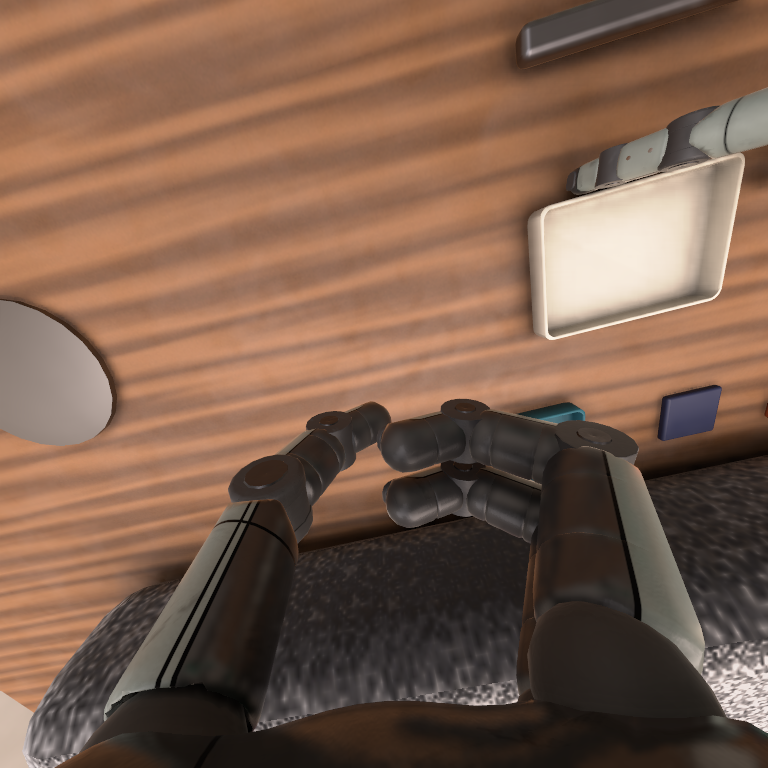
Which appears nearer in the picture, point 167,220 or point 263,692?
point 263,692

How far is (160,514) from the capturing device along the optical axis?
0.314 meters

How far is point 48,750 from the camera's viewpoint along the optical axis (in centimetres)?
21.9

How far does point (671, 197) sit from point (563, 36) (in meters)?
0.139

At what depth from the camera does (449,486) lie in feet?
0.301

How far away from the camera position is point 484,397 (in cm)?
27.0

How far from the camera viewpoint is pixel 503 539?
259mm

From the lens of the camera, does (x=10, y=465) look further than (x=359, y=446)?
Yes

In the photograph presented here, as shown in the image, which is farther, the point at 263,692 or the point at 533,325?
the point at 533,325

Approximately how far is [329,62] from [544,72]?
0.473 feet

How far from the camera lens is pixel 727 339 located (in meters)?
0.255

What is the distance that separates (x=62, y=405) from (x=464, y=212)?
393 millimetres

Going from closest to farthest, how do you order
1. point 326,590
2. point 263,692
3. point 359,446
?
point 263,692 → point 359,446 → point 326,590

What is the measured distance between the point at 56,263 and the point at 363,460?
1.014 feet

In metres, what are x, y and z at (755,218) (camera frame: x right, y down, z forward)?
(0.298, -0.133, 0.219)

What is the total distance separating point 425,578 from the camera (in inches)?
9.63

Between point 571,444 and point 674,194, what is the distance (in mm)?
277

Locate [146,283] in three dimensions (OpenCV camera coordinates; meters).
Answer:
(-0.196, -0.083, 0.225)

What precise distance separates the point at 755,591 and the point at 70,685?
1.810 feet

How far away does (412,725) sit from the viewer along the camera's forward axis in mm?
27

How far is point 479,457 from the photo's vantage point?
83 mm

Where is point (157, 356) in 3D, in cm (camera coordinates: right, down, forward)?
(-20.6, -2.5, 24.7)

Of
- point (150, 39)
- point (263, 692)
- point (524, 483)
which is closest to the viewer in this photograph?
point (263, 692)
